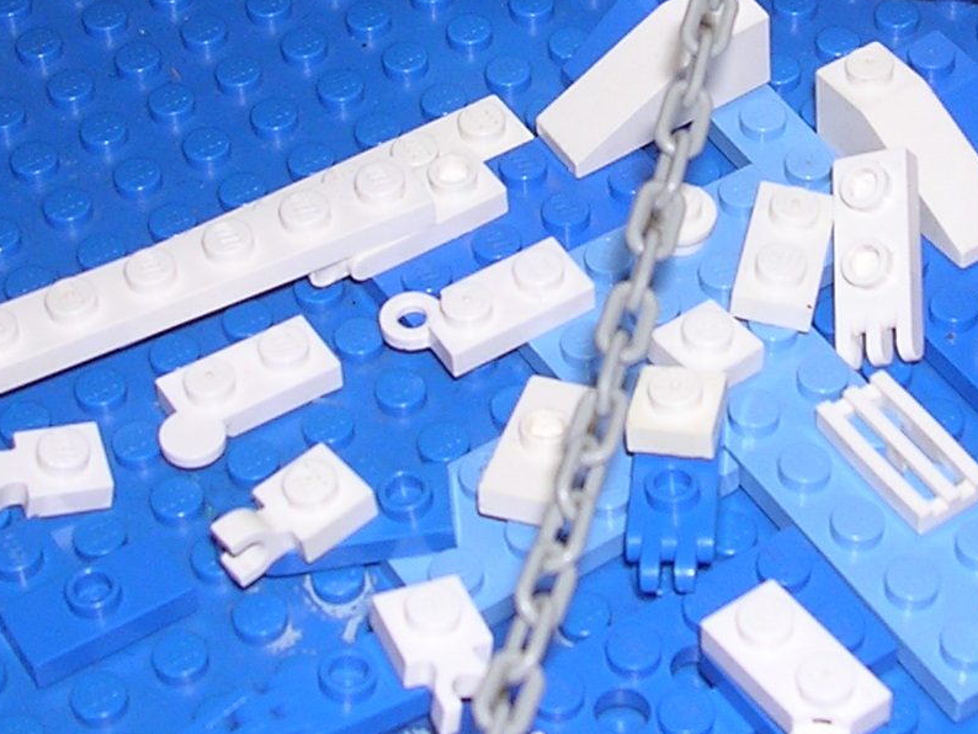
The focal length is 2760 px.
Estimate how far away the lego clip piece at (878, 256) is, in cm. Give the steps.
Edges: (873, 151), (880, 367)
Physical size ≈ 2.1 cm
Apparent size = sqrt((880 - 873)^2 + (367 - 151)^2) = 216 px
Depth = focal length * physical size / apparent size = 2760 * 2.1 / 216 = 26.8 cm
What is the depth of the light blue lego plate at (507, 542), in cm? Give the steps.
Edges: (391, 559), (614, 558)
Physical size ≈ 2.0 cm
Apparent size = sqrt((614 - 391)^2 + (559 - 558)^2) = 223 px
Depth = focal length * physical size / apparent size = 2760 * 2.0 / 223 = 24.8 cm
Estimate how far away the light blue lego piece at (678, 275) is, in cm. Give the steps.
Edges: (530, 359), (757, 172)
Physical size ≈ 2.9 cm
Apparent size = sqrt((757 - 530)^2 + (359 - 172)^2) = 294 px
Depth = focal length * physical size / apparent size = 2760 * 2.9 / 294 = 27.2 cm
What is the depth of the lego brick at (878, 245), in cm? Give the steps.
Edges: (872, 152), (879, 367)
Physical size ≈ 2.1 cm
Apparent size = sqrt((879 - 872)^2 + (367 - 152)^2) = 215 px
Depth = focal length * physical size / apparent size = 2760 * 2.1 / 215 = 27.0 cm
